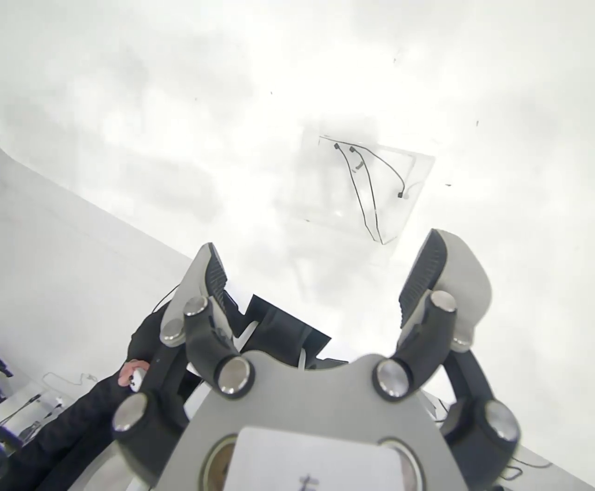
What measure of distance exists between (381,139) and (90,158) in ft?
1.155

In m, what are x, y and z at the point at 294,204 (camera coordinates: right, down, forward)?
(-0.022, -0.027, 0.219)

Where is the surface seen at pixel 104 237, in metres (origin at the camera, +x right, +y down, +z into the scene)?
(-1.410, 0.055, 1.386)

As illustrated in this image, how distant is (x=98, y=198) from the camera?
11.27 inches

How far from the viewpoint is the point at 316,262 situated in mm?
240

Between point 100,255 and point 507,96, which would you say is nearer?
point 507,96

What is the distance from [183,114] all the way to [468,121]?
259 millimetres

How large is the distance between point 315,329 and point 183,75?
70.8 centimetres

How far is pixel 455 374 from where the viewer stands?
0.232ft

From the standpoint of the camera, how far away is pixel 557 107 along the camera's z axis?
142 millimetres

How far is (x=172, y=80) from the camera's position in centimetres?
20.1

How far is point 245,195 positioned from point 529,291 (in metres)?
0.296

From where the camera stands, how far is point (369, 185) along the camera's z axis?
0.633 feet

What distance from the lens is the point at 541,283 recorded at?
18.9 cm

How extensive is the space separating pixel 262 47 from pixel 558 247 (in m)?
0.299

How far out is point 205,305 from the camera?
0.081 metres

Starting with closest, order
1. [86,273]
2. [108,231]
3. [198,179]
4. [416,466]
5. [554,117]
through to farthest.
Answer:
[416,466], [554,117], [198,179], [108,231], [86,273]

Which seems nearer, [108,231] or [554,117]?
[554,117]

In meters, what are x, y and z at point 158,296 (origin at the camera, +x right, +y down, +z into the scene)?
(-1.116, 0.476, 1.475)

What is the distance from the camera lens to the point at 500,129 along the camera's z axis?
15.5 centimetres

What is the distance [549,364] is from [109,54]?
553 mm

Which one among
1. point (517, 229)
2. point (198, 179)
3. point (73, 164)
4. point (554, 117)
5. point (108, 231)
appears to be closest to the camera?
point (554, 117)

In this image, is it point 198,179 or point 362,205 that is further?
point 198,179
